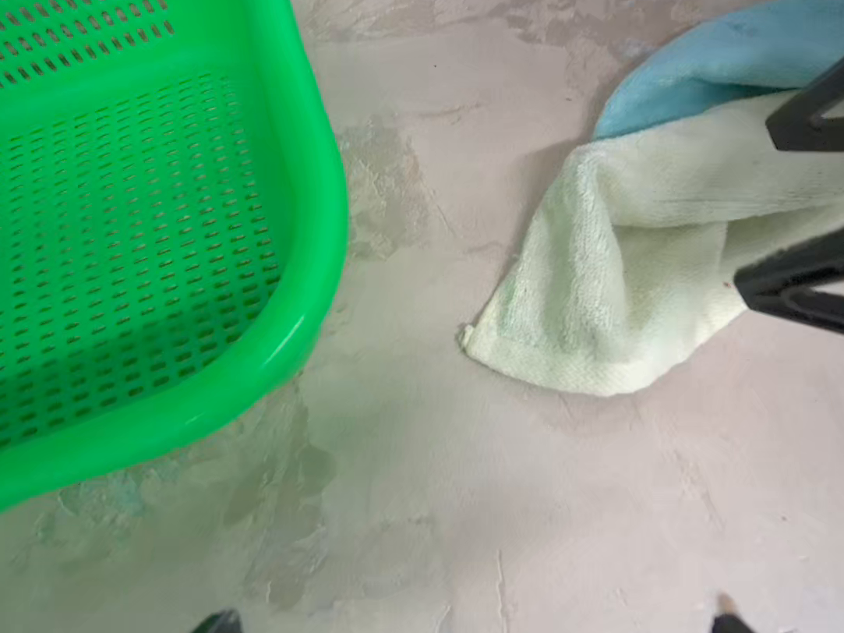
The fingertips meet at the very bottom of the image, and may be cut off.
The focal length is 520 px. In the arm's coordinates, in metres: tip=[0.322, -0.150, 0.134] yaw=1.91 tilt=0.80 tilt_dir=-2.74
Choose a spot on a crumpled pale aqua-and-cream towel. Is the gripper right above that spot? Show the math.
Crumpled pale aqua-and-cream towel: at (605, 276)
Going straight down, the gripper lands at: (490, 534)
Error right in the picture ≈ 0.048 m
Error up in the picture ≈ 0.092 m
Picture right, in the arm's axes = (cos(yaw), sin(yaw)) = (cos(1.91), sin(1.91)) = (-0.333, 0.943)
Picture up, in the arm's axes = (-sin(yaw), cos(yaw)) = (-0.943, -0.333)
Move = error right · picture right + error up · picture up = 0.048 · (-0.333, 0.943) + 0.092 · (-0.943, -0.333) = (-0.103, 0.015) m
Target = tip + move = (0.322, -0.150) + (-0.103, 0.015) = (0.219, -0.135) m
Length of the move = √((-0.103)² + 0.015²) = 0.104 m
Lined up (within 0.02 m)? 0.104 ≥ 0.02, so no
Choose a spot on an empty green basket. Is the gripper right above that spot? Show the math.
Empty green basket: at (313, 163)
Going straight down, the gripper lands at: (490, 534)
Error right in the picture ≈ -0.050 m
Error up in the picture ≈ 0.105 m
Picture right, in the arm's axes = (cos(yaw), sin(yaw)) = (cos(1.91), sin(1.91)) = (-0.333, 0.943)
Picture up, in the arm's axes = (-sin(yaw), cos(yaw)) = (-0.943, -0.333)
Move = error right · picture right + error up · picture up = -0.050 · (-0.333, 0.943) + 0.105 · (-0.943, -0.333) = (-0.082, -0.082) m
Target = tip + move = (0.322, -0.150) + (-0.082, -0.082) = (0.240, -0.232) m
Length of the move = √((-0.082)² + (-0.082)²) = 0.116 m
Lined up (within 0.02 m)? 0.116 ≥ 0.02, so no
